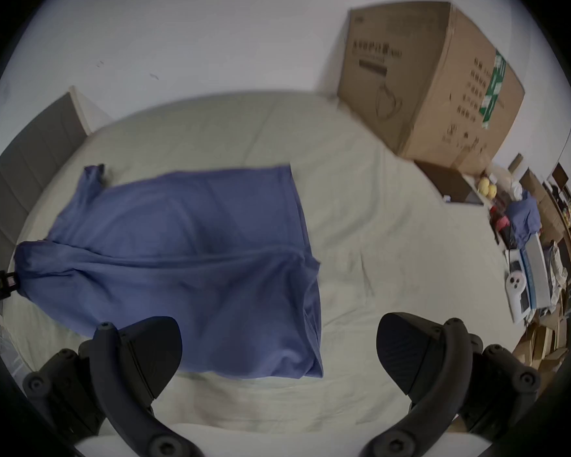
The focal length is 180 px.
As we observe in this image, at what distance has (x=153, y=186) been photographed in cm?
27.8

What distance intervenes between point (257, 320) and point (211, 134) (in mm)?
440

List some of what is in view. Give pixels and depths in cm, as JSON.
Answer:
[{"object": "shirt", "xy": [184, 264], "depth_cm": 21.3}]

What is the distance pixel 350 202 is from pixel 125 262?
0.371 m

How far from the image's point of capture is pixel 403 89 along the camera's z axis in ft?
1.106

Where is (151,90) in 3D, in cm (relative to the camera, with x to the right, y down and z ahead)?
(-66.8, -69.3, 58.5)

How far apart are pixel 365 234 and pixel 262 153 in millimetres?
260

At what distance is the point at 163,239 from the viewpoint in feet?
0.737

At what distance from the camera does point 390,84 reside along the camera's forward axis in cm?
37.9

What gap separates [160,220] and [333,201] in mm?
282

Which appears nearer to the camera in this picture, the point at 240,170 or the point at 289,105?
the point at 240,170

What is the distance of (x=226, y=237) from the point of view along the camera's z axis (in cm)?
24.2

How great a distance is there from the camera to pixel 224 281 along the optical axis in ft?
0.693

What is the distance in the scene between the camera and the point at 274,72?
650 mm

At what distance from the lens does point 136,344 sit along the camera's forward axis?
4.4 cm

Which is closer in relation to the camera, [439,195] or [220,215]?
[220,215]

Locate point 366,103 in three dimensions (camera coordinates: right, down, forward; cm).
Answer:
(29.4, -44.5, 52.7)

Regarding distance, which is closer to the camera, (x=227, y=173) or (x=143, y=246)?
(x=143, y=246)
